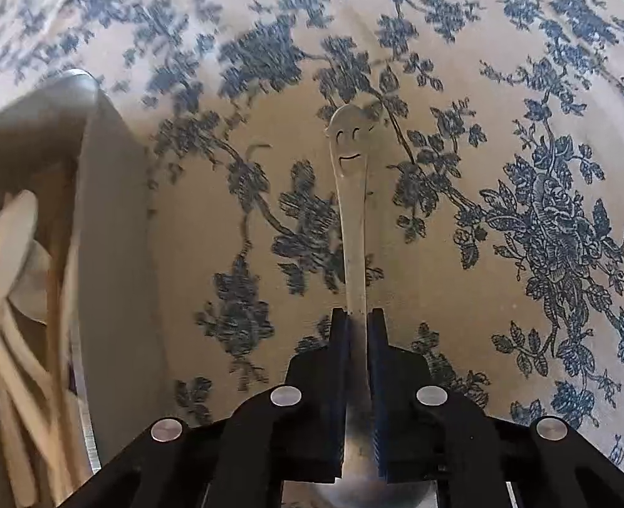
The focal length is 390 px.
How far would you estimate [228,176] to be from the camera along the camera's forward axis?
16.9cm

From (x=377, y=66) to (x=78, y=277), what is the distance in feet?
0.551

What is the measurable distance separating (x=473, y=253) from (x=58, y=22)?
391 millimetres

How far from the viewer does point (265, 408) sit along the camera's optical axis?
0.258 ft

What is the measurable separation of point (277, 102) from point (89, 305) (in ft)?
0.422

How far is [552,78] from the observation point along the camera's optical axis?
0.170 meters

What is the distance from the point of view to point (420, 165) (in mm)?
159

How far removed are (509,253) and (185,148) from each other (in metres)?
0.156

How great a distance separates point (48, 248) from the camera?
161 millimetres

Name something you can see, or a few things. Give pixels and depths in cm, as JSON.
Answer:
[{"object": "tabletop", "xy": [547, 112], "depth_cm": 16.2}, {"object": "metal spoon", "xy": [353, 200], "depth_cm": 14.7}, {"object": "grey organizer tray", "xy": [115, 250], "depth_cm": 12.8}]

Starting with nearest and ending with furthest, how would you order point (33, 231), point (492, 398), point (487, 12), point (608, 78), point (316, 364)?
point (316, 364), point (492, 398), point (33, 231), point (608, 78), point (487, 12)

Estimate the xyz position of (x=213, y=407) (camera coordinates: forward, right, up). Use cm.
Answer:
(13.6, -3.8, -5.8)

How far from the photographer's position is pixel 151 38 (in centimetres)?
21.6

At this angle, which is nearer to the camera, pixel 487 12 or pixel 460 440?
pixel 460 440

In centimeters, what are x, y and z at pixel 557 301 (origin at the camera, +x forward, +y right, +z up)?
(13.2, 9.8, -2.1)

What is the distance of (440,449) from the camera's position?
0.224ft

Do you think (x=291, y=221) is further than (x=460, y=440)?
Yes

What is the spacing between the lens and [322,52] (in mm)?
190
